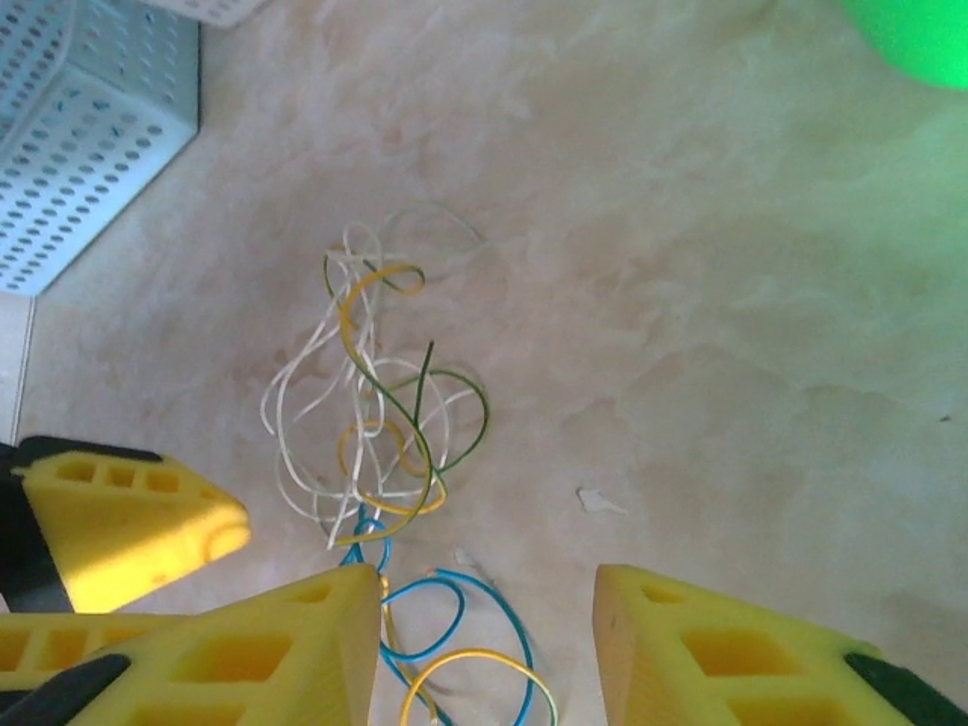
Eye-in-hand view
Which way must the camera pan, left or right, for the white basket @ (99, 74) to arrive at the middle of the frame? left
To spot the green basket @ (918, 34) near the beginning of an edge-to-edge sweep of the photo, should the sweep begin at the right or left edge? right
